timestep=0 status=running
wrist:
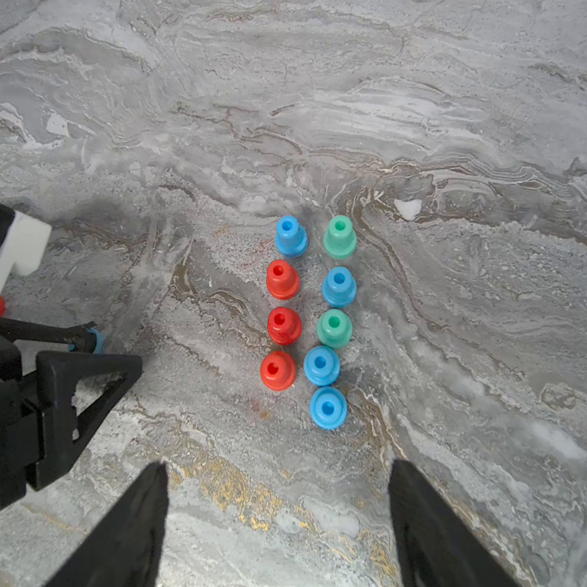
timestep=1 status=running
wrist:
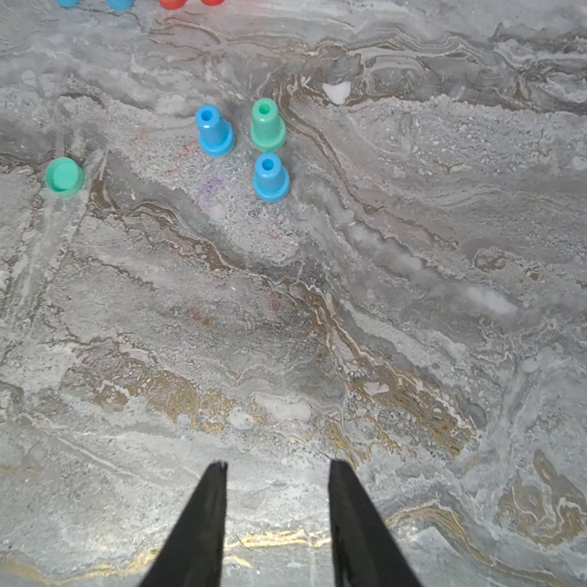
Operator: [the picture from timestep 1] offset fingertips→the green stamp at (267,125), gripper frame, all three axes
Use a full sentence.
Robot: The move that takes the tool tip to the green stamp at (267,125), in its own frame, is 1.2 cm left, 6.3 cm up and 20.0 cm forward.
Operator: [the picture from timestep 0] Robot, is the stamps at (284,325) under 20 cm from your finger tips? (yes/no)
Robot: Yes.
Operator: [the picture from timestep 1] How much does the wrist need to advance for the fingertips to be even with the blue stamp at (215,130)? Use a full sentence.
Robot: Depth-wise, along the approach, the blue stamp at (215,130) lies in front of the fingers by 20.1 cm.
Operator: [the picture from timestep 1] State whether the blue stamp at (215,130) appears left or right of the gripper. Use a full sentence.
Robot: Relative to the end effector, the blue stamp at (215,130) falls on the left.
